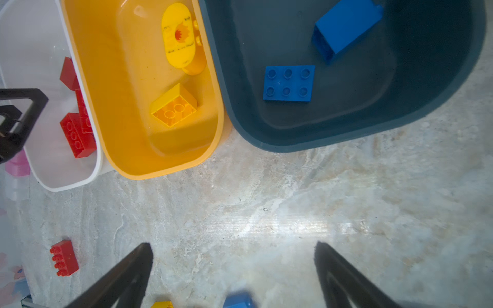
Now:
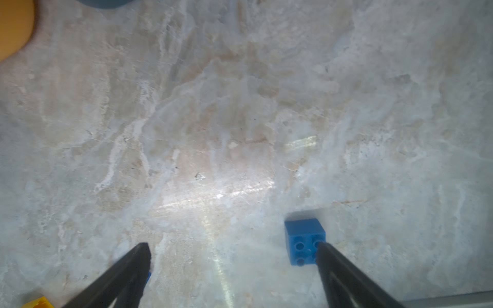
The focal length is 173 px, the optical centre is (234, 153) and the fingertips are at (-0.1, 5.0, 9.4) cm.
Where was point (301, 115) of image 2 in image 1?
[421, 222]
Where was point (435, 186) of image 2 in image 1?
out of view
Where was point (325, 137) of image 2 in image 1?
[446, 245]
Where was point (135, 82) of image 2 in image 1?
[282, 175]
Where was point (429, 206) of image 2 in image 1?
out of view
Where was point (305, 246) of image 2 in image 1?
out of view
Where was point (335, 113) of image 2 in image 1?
[458, 228]
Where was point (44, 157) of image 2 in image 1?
[204, 208]
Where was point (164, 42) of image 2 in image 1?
[310, 154]
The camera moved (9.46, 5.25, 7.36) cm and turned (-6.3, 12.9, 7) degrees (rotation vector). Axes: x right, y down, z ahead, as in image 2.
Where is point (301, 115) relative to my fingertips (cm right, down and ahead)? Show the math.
Match in image 1: (421, 222)
Lens distortion: small, but non-square pixels can throw off triangulation
Estimated depth ≈ 14.4 cm
Right of the camera ≈ 5.6 cm
Down from the camera ≈ -3.0 cm
From the fingertips = (right, down, depth) − fingertips = (5.6, -3.0, 14.4) − (-0.1, 5.0, 9.4) = (5.7, -8.0, 5.0) cm
Between the fingers? no
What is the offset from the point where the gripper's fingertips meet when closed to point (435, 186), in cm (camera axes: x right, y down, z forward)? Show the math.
Match in image 1: out of view, so can't triangulate
Estimated depth ≈ 15.2 cm
Right of the camera ≈ 17.8 cm
Down from the camera ≈ 2.7 cm
From the fingertips = (right, down, depth) − fingertips = (17.8, 2.7, 15.2) − (-0.1, 5.0, 9.4) = (17.9, -2.3, 5.8) cm
Between the fingers? no
